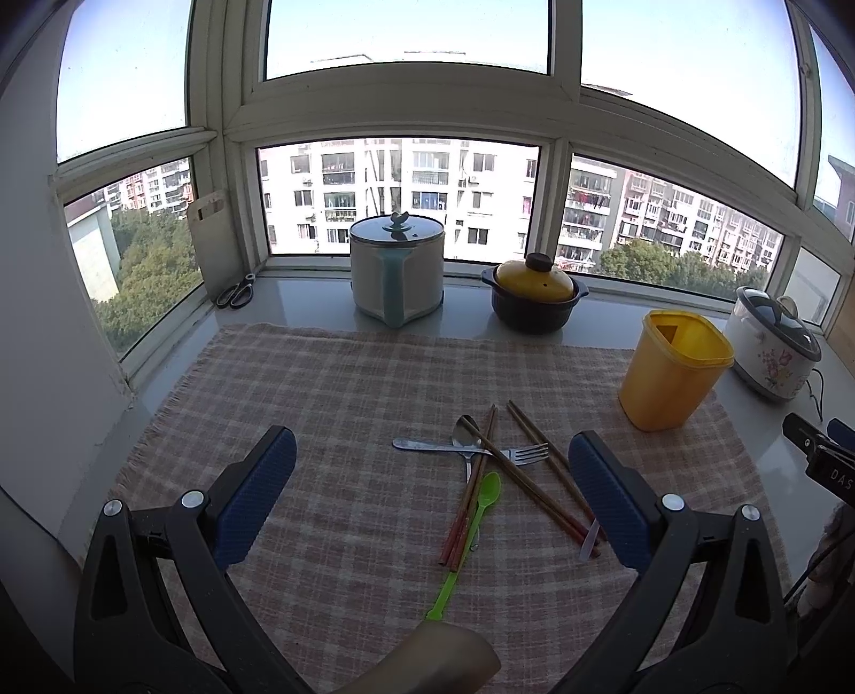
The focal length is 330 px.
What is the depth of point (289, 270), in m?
0.746
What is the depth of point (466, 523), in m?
0.283
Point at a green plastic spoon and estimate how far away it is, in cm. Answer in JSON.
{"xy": [491, 485], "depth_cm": 32.5}
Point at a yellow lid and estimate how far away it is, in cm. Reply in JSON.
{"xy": [533, 278], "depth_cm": 52.9}
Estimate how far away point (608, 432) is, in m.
0.384
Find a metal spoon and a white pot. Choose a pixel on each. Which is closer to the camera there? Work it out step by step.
Metal spoon: pixel (461, 437), depth ≈ 37.8 cm
White pot: pixel (396, 254), depth ≈ 48.5 cm
Depths: 37.8 < 48.5
Closer: metal spoon
